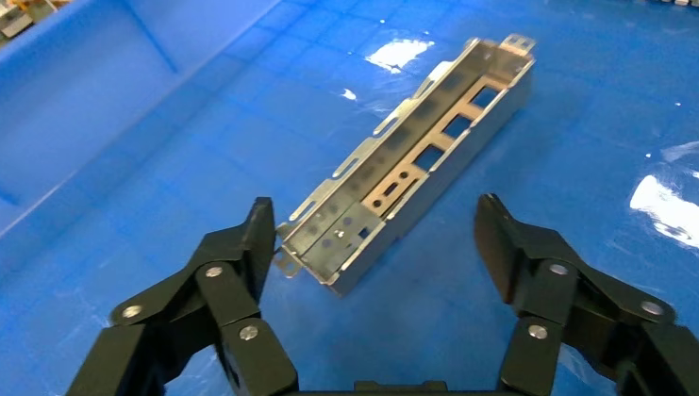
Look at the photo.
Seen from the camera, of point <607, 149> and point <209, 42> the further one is point <209, 42>.
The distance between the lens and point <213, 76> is 27.7 cm.
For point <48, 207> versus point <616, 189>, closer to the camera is point <616, 189>.
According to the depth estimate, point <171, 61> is 27.5 cm from the camera.
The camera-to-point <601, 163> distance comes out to 17.1 cm.
